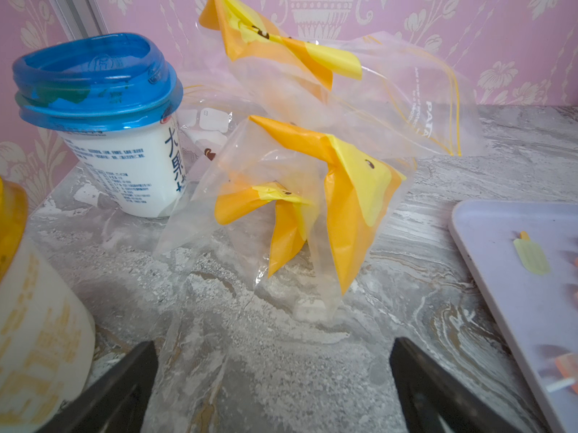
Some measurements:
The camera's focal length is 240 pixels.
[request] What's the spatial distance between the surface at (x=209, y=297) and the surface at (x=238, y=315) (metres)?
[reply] ~0.024 m
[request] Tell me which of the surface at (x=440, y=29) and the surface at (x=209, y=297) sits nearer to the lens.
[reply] the surface at (x=209, y=297)
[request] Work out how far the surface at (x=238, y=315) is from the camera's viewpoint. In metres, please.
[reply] ~0.162 m
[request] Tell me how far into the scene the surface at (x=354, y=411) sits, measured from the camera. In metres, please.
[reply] ~0.134 m
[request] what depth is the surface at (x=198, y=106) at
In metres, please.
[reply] ~0.227 m
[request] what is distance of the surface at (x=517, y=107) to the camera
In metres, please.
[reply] ~0.378 m
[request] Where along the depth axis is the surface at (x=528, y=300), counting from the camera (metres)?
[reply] ~0.176 m
